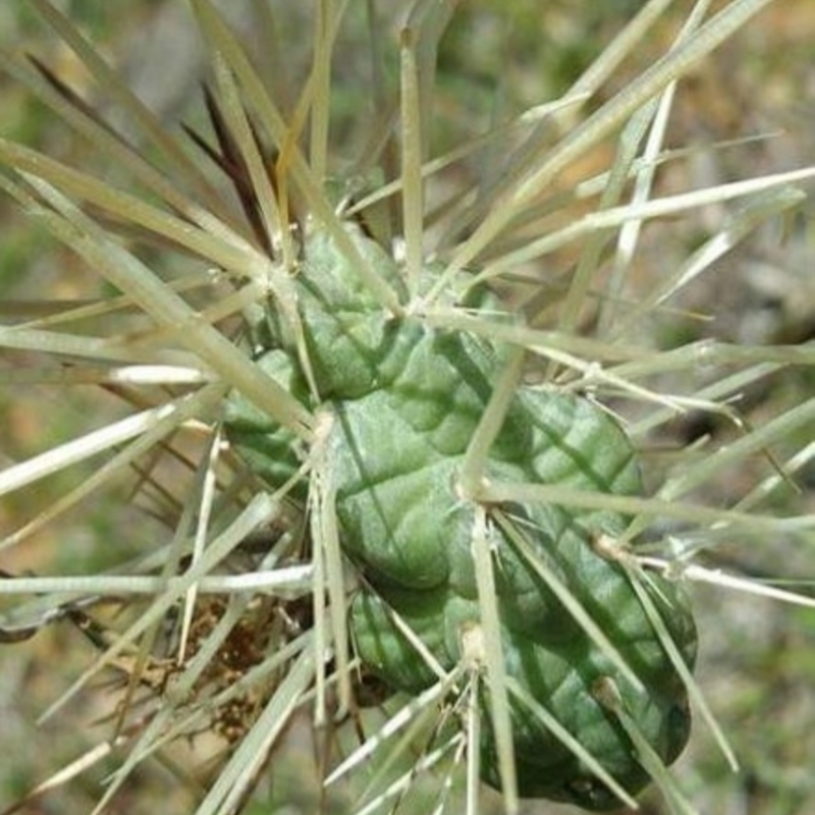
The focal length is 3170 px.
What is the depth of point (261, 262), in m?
0.222
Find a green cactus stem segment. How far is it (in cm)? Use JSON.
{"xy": [432, 527], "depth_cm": 21.7}
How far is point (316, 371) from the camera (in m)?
0.218
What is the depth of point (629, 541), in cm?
22.5
